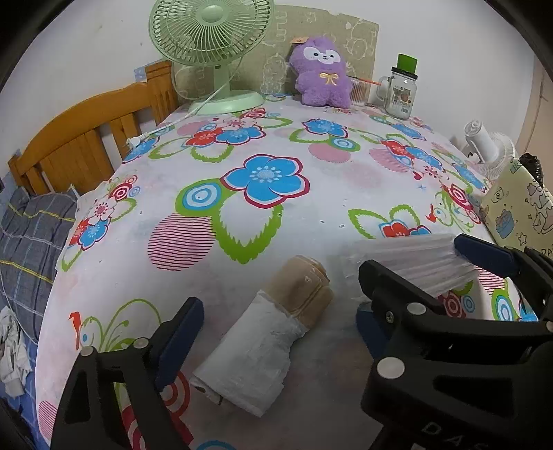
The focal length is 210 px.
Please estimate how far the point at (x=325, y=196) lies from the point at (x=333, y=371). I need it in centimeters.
roughly 14.2 cm
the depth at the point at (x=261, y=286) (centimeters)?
Somewhere near 12.9 cm.
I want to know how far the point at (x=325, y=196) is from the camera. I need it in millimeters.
186 mm or so.
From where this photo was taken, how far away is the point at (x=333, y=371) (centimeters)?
9.6 cm from the camera.
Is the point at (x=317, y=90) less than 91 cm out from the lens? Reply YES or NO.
YES
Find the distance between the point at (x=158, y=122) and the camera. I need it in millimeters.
Somewhere near 447 mm.
